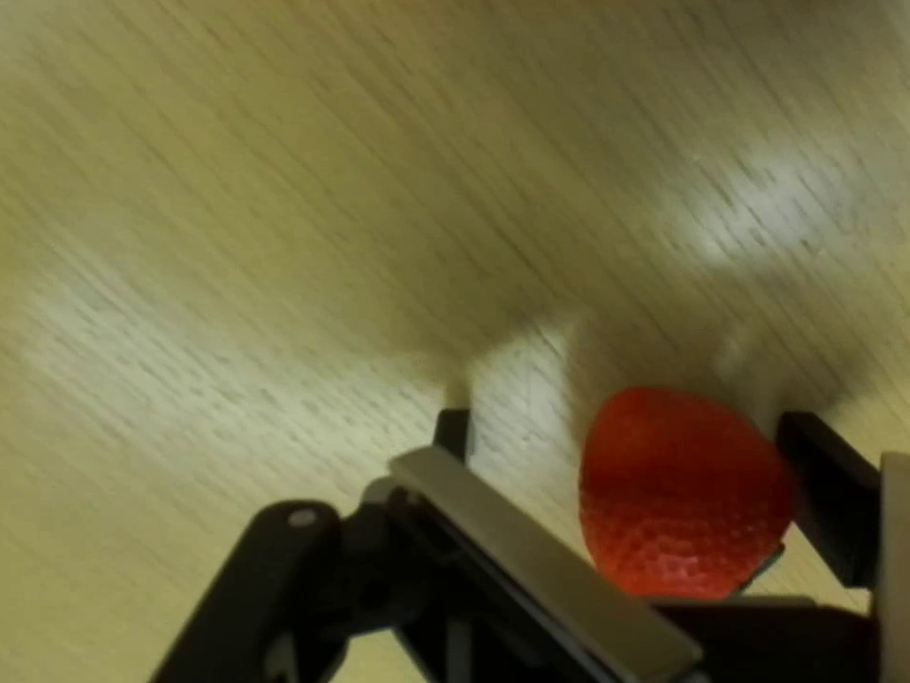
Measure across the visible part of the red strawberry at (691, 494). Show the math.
True size: about 4.3 cm
Edges: (580, 486), (793, 503)
Size in the image = sqrt((793 - 580)^2 + (503 - 486)^2) = 214 px
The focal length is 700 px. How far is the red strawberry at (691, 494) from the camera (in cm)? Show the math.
Distance from the camera = focal length * true size / size in the image = 700 * 4.3 / 214 = 14.1 cm
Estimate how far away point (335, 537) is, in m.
0.103
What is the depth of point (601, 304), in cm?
15.4
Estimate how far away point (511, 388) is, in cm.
16.4
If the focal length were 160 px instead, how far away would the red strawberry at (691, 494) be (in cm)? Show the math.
Distance from the camera = focal length * true size / size in the image = 160 * 4.3 / 214 = 3.2 cm
